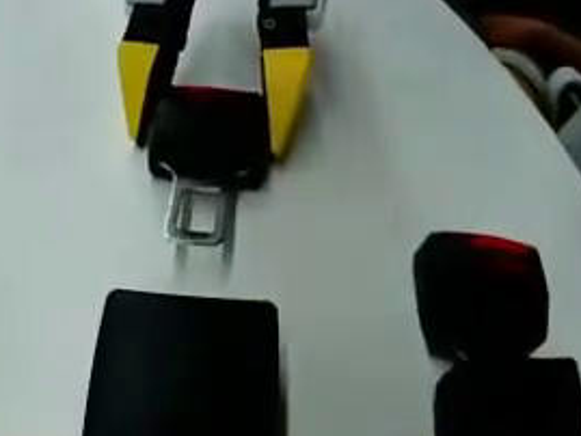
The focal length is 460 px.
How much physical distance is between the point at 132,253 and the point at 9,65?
174 millimetres

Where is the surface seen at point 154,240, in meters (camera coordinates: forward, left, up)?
(0.169, 0.052, -0.009)

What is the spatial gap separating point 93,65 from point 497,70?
0.324 metres

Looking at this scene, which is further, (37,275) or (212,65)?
(212,65)

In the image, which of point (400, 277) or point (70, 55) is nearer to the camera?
point (400, 277)

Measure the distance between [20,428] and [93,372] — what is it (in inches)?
1.74

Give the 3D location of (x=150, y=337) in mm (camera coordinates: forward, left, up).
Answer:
(104, 33, -29)

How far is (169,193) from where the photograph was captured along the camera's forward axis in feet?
0.613

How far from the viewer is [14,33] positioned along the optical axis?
10.45 inches

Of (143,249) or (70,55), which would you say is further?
(70,55)

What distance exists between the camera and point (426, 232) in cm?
20.4

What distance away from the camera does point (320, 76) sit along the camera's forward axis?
0.907ft

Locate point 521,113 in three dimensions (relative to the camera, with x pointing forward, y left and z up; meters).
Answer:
(0.313, -0.181, 0.078)

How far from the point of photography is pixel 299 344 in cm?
15.3

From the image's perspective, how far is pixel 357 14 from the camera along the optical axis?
1.209 feet

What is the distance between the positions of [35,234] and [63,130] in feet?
0.221

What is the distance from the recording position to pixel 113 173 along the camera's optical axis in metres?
0.188

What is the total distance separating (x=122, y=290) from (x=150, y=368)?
23mm

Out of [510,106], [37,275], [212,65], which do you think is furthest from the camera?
[510,106]

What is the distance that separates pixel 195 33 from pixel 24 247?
200 millimetres

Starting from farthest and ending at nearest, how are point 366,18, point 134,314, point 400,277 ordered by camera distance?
1. point 366,18
2. point 400,277
3. point 134,314

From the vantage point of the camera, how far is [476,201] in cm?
22.7

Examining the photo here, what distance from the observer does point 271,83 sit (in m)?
0.195
